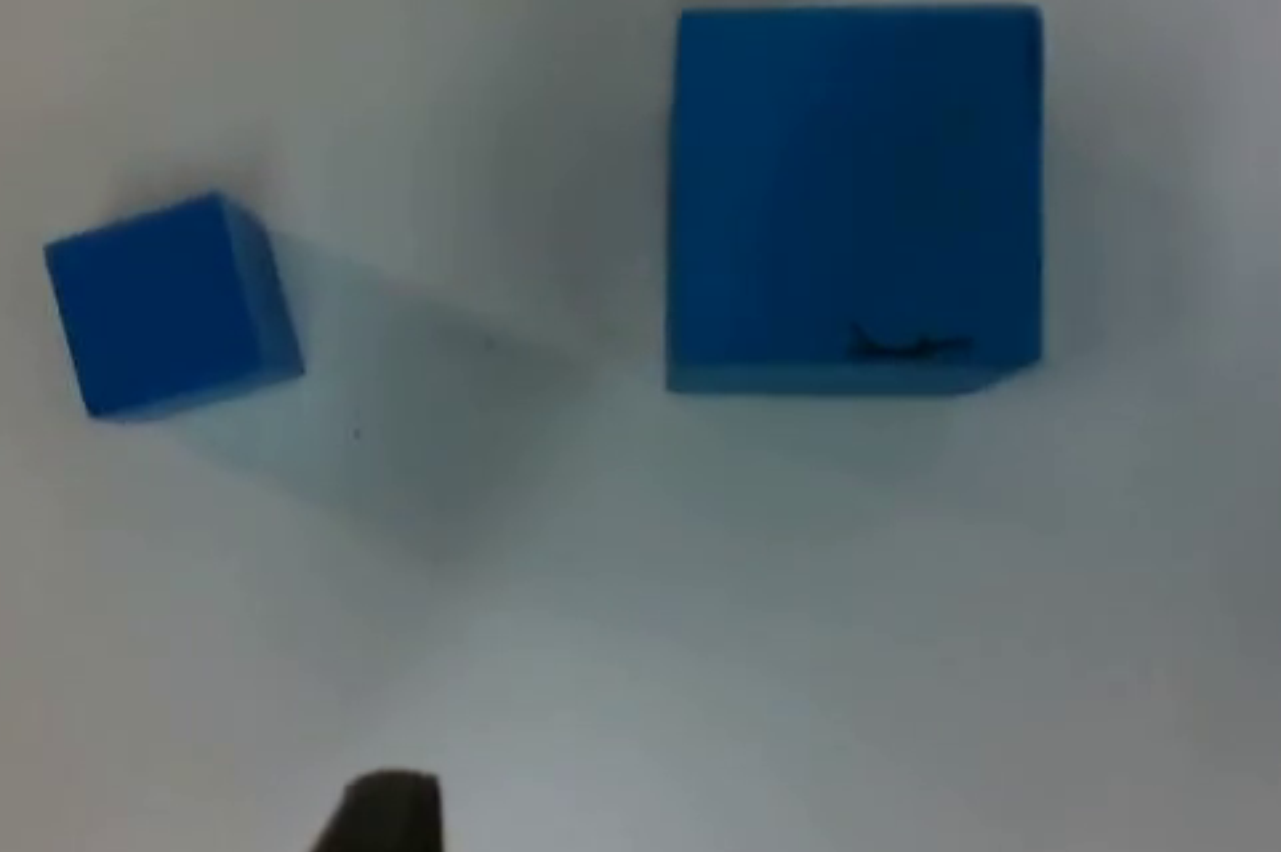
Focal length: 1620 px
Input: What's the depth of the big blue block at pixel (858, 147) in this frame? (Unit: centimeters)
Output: Close to 22.0cm.
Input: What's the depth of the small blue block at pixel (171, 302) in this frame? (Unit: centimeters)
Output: Close to 24.7cm.
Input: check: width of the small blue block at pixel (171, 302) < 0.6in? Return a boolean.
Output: false
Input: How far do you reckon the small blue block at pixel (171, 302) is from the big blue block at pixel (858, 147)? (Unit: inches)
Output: Roughly 4.1in.
